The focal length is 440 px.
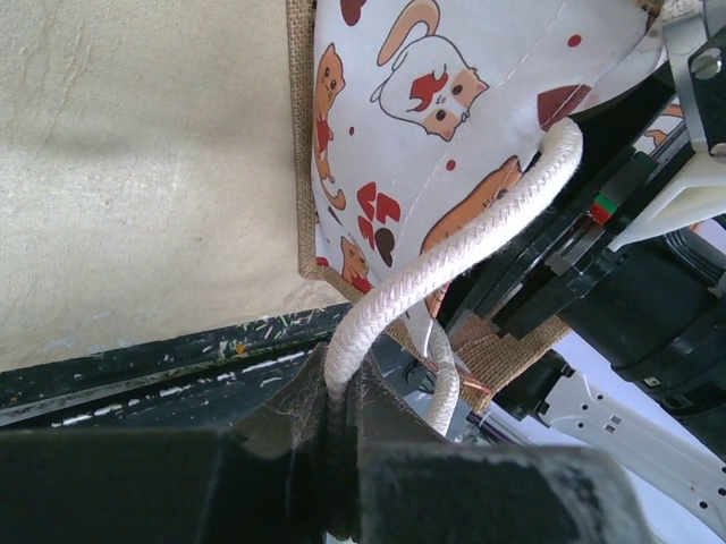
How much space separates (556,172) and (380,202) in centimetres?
8.4

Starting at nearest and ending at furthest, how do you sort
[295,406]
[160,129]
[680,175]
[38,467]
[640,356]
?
1. [38,467]
2. [295,406]
3. [680,175]
4. [640,356]
5. [160,129]

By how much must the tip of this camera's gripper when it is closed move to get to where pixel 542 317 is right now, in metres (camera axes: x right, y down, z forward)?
(0.074, -0.009, 0.017)

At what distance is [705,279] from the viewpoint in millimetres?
151

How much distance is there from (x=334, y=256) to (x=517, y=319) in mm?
126

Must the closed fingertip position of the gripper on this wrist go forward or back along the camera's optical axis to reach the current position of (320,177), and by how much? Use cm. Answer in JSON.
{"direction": "forward", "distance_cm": 7.0}

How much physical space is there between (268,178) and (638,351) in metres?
0.193

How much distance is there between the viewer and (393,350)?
0.470 meters

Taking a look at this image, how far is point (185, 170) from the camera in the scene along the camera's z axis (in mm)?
207

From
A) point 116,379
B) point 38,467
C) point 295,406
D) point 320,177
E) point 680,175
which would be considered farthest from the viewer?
point 116,379

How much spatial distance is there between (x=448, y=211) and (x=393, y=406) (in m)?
0.079

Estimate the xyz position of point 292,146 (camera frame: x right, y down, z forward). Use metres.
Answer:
(-0.042, -0.072, 0.245)

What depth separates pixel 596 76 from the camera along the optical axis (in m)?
0.111

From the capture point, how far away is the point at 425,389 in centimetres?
57.8

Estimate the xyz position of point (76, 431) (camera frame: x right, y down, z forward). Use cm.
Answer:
(-2.2, 1.2, 3.3)

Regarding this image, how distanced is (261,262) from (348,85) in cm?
13.5

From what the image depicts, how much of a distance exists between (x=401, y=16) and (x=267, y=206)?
13.6 centimetres

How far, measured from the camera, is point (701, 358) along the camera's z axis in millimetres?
148

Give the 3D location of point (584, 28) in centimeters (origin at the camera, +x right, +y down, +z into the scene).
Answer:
(5.6, -6.4, 11.2)

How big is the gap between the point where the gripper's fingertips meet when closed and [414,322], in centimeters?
4.4

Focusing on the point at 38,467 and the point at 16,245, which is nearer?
the point at 38,467

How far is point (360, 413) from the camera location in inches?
3.35

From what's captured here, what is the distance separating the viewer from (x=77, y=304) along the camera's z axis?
0.203 meters

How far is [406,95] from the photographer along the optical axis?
0.493ft

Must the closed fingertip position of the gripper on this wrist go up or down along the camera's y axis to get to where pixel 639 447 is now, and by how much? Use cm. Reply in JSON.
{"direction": "down", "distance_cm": 13.6}

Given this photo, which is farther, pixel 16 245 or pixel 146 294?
pixel 146 294

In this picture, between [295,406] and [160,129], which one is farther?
[160,129]
